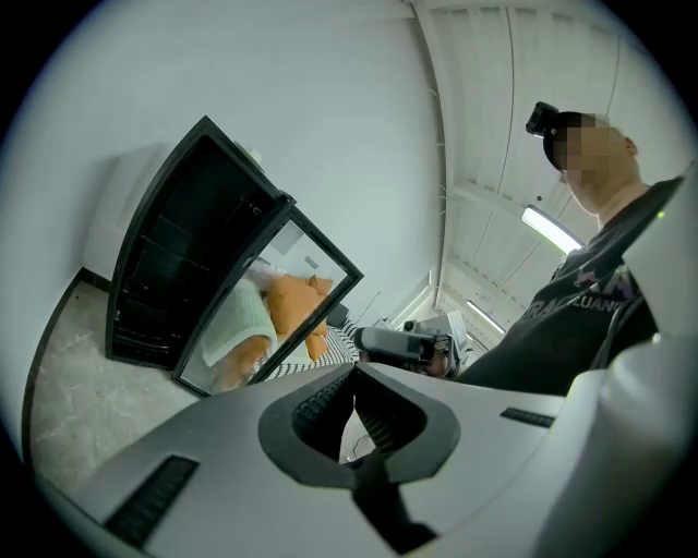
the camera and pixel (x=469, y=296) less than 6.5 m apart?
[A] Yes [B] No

[A]

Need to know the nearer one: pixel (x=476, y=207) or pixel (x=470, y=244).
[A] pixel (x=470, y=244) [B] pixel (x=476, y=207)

[B]

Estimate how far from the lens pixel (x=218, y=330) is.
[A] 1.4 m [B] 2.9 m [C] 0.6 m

[C]

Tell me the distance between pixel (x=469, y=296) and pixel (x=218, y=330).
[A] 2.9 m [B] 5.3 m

[B]

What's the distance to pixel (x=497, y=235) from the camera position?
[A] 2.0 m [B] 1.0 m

[A]

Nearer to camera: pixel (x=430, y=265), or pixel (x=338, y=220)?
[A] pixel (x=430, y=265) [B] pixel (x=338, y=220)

[B]

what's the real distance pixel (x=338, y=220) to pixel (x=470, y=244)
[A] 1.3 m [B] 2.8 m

[B]

